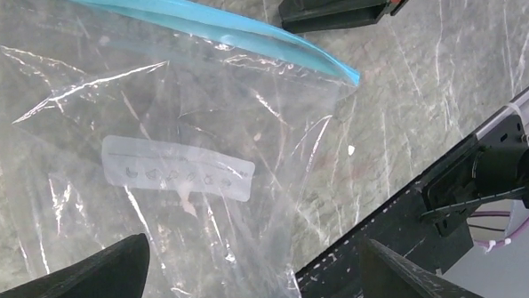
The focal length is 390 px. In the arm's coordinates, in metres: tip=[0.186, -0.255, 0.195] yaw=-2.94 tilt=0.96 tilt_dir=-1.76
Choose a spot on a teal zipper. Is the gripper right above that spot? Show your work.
Teal zipper: pixel (160, 10)
Going straight down, the gripper lands at: (152, 215)
Offset right in the picture ≈ -0.002 m
Offset up in the picture ≈ 0.148 m
Picture right, in the arm's axes = (cos(yaw), sin(yaw)) = (cos(-2.94), sin(-2.94)) = (-0.980, -0.200)
Picture up, in the arm's axes = (-sin(yaw), cos(yaw)) = (0.200, -0.980)
Move = offset right × picture right + offset up × picture up = -0.002 × (-0.980, -0.200) + 0.148 × (0.200, -0.980) = (0.032, -0.145) m
Target = tip + move = (0.186, -0.255) + (0.032, -0.145) = (0.218, -0.400) m
Length of the move = √(0.032² + (-0.145)²) = 0.148 m
Lined up (within 0.02 m)? 0.148 ≥ 0.02, so no
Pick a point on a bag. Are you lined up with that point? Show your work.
Bag: pixel (165, 99)
Going straight down, the gripper lands at: (152, 215)
Offset right in the picture ≈ 0.009 m
Offset up in the picture ≈ 0.092 m
Picture right, in the arm's axes = (cos(yaw), sin(yaw)) = (cos(-2.94), sin(-2.94)) = (-0.980, -0.200)
Picture up, in the arm's axes = (-sin(yaw), cos(yaw)) = (0.200, -0.980)
Move = offset right × picture right + offset up × picture up = 0.009 × (-0.980, -0.200) + 0.092 × (0.200, -0.980) = (0.010, -0.092) m
Target = tip + move = (0.186, -0.255) + (0.010, -0.092) = (0.196, -0.347) m
Length of the move = √(0.010² + (-0.092)²) = 0.093 m
Lined up (within 0.02 m)? 0.093 ≥ 0.02, so no
